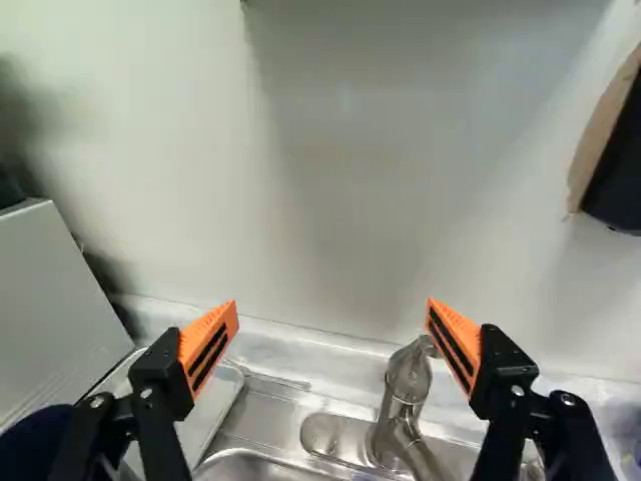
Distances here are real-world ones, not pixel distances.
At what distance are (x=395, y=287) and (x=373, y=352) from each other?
122 mm

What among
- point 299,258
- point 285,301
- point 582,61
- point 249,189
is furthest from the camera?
point 285,301

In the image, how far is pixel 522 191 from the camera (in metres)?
0.242

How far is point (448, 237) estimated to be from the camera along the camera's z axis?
11.15 inches

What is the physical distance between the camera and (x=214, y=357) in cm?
15.0

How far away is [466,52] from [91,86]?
0.431 m

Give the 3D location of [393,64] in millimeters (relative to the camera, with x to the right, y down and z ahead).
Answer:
(58, -169, 217)

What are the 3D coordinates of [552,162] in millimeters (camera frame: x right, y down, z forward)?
(214, -83, 225)

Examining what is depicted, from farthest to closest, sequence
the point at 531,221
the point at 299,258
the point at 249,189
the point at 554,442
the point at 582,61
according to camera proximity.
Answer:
the point at 299,258 > the point at 249,189 > the point at 531,221 > the point at 582,61 > the point at 554,442

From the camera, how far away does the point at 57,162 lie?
365 mm

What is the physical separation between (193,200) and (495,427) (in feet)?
1.263

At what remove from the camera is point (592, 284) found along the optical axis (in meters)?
0.270

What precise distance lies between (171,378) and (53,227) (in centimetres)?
37.4

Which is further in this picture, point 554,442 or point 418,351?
point 418,351

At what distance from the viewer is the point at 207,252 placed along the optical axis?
0.382 meters

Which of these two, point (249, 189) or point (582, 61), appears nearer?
point (582, 61)

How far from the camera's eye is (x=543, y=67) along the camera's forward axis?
194 mm

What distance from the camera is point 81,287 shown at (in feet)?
1.152

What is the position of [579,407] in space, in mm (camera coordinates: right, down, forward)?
(102, 64, 93)

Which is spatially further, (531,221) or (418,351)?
(531,221)

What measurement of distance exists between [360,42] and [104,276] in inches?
23.56

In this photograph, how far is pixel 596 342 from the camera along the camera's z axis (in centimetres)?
30.4

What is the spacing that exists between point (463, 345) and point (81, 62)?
0.496m
